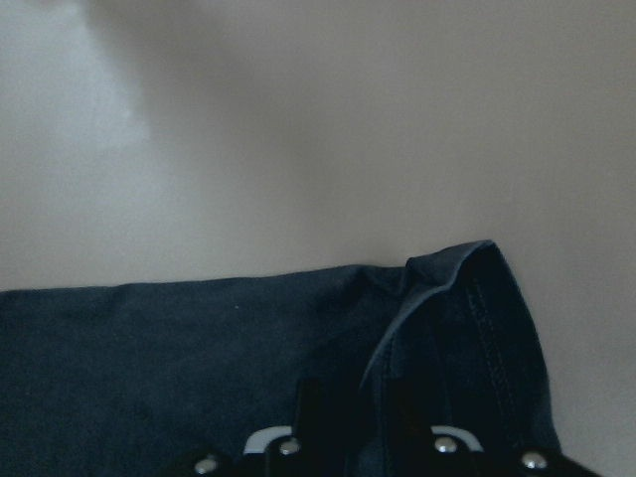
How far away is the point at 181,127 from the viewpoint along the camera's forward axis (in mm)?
263

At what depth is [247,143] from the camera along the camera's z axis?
25.6cm

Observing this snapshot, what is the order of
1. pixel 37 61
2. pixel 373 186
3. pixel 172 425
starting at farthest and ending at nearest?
1. pixel 37 61
2. pixel 373 186
3. pixel 172 425

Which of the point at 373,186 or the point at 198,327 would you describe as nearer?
the point at 198,327

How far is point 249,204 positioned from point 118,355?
93 millimetres

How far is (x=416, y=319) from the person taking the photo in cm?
19.8

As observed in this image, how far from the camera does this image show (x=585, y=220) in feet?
0.76

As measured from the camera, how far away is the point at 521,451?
108 millimetres

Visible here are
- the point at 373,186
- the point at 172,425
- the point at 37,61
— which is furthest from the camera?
the point at 37,61

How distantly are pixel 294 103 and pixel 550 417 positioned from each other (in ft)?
0.67

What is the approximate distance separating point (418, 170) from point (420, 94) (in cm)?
5.6

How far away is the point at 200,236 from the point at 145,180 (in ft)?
0.16

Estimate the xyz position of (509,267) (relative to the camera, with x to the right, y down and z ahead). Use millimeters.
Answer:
(87, 14, 211)

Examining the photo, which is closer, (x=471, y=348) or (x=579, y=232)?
(x=471, y=348)

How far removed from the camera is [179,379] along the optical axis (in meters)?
0.19

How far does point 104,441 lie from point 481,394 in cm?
15.1

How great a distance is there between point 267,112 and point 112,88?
0.10 meters

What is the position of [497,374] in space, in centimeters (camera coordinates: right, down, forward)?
(7.2, 5.6, 18.6)

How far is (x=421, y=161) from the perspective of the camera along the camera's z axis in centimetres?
24.9

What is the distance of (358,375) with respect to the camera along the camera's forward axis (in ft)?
0.62

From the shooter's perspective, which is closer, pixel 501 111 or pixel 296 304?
pixel 296 304

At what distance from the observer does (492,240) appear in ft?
0.71

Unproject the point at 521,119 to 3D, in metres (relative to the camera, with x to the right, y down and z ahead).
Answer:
(0.116, -0.067, 0.263)
